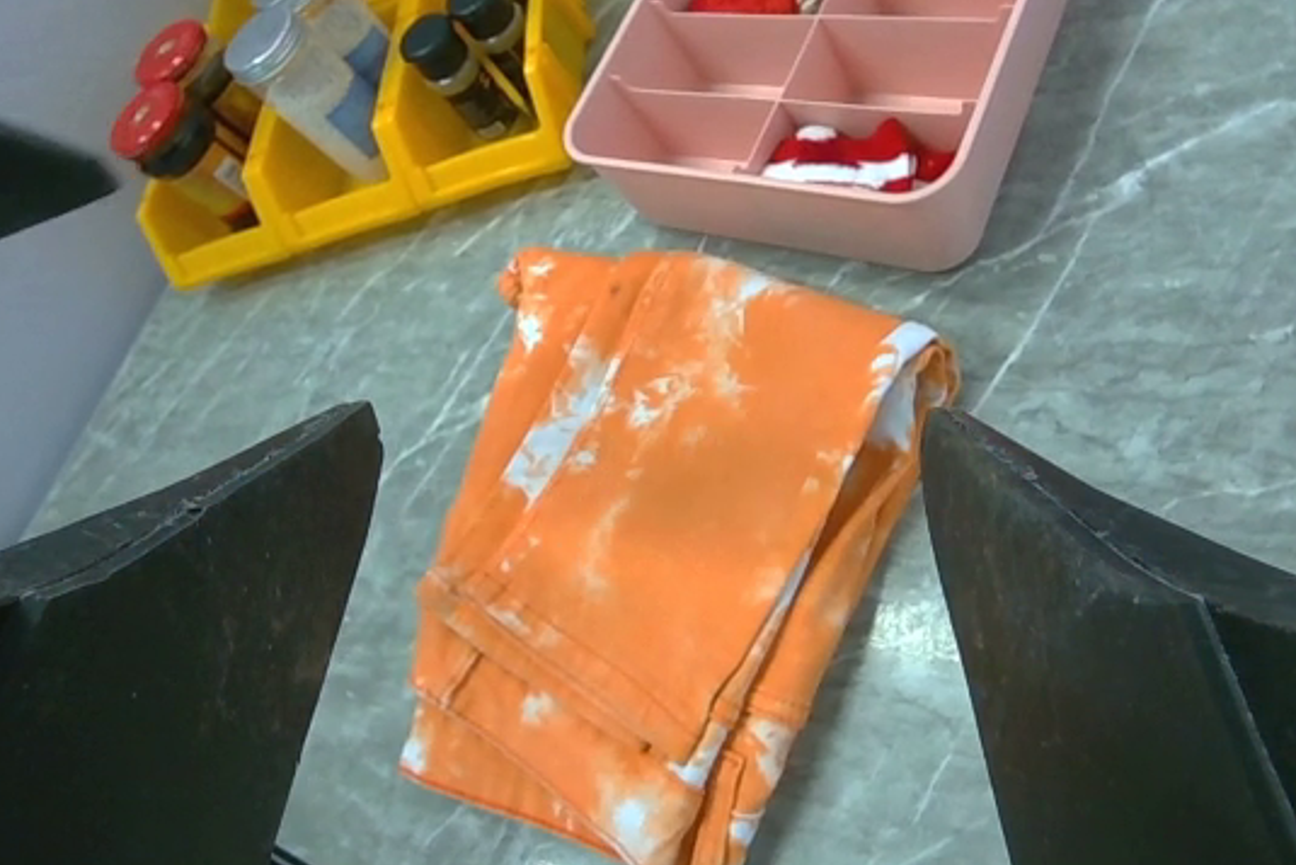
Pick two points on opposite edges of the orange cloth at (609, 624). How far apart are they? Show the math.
Physical size ≈ 27.9 cm
Edges: (529, 819), (754, 275)
Size in pixels = √((754 − 529)² + (819 − 275)²) = 589 px
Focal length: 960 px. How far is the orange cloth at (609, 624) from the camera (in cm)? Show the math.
Distance = focal length × physical size / size in pixels = 960 × 27.9 / 589 = 45.5 cm
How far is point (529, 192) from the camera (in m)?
0.668
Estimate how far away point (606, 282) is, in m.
0.529
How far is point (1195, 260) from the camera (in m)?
0.445
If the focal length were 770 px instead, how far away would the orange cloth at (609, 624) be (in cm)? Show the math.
Distance = focal length × physical size / size in pixels = 770 × 27.9 / 589 = 36.5 cm
